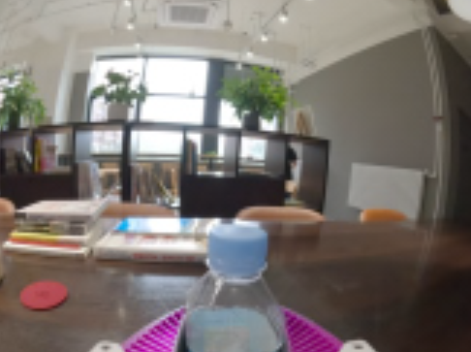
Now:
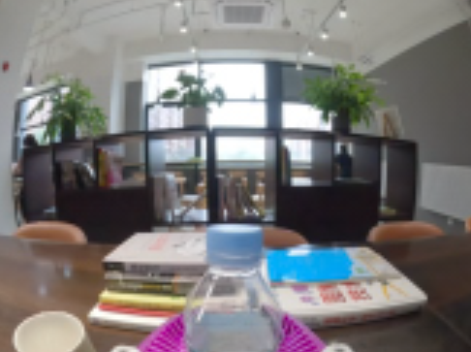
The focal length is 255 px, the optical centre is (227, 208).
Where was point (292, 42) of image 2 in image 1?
[237, 42]
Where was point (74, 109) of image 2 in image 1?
[19, 101]
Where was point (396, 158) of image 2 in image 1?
[310, 155]
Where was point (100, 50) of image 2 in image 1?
[55, 40]
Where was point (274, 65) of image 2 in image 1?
[217, 63]
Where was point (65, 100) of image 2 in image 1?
[14, 92]
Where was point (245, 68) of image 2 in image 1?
[189, 65]
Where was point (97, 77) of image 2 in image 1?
[48, 66]
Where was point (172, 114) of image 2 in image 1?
hidden
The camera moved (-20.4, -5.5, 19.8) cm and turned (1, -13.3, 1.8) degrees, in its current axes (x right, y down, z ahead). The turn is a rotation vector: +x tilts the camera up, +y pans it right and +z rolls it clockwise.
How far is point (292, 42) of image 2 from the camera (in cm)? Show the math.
Match in image 1: (237, 42)
Lens distortion: too large to triangulate
Estimated depth ≈ 503.6 cm
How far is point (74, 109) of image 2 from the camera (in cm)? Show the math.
Match in image 1: (19, 101)
Lens distortion: too large to triangulate
Estimated depth ≈ 147.3 cm
